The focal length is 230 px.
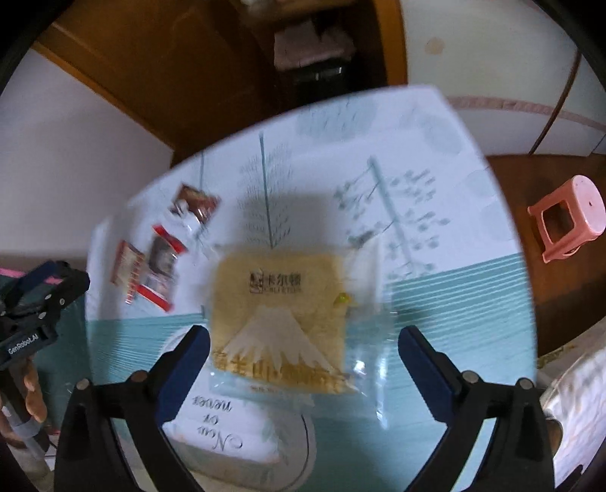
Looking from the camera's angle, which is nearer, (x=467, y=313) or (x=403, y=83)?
(x=467, y=313)

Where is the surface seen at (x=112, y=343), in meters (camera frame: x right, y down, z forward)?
(-0.308, 0.134, 0.260)

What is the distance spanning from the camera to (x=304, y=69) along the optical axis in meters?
0.60

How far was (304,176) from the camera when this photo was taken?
198mm

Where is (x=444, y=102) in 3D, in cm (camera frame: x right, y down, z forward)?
(15.1, -16.8, 16.9)

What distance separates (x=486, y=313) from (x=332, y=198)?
0.15 metres

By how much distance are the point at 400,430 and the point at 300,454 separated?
87mm

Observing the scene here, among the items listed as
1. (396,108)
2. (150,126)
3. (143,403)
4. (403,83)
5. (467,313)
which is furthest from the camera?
(150,126)

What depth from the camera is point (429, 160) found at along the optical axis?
0.539 feet

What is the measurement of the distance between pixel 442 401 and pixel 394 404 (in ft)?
0.30

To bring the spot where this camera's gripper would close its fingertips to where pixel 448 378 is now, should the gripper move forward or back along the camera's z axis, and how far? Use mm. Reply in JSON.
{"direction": "back", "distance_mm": 65}

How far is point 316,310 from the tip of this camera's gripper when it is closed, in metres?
0.01

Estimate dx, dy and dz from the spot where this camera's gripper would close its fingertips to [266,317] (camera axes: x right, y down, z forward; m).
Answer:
(-0.026, 0.001, 0.019)

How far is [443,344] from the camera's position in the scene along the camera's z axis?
0.14 meters

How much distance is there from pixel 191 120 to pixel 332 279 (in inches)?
58.29

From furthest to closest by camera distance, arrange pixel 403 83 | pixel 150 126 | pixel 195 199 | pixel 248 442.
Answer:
pixel 150 126 → pixel 403 83 → pixel 195 199 → pixel 248 442

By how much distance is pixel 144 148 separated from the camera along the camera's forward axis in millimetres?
1035

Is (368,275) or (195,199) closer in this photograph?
(368,275)

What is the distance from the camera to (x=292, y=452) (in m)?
0.15

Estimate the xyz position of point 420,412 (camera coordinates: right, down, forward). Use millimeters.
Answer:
(86, 113, 128)

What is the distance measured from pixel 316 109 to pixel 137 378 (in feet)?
0.89

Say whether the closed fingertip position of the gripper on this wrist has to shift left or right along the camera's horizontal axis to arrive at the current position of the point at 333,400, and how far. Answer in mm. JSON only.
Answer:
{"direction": "right", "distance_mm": 21}

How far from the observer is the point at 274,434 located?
0.517 feet

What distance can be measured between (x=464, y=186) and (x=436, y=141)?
0.05 metres

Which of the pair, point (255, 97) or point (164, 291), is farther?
point (255, 97)

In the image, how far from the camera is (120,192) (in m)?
0.90

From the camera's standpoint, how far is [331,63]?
1.876 ft
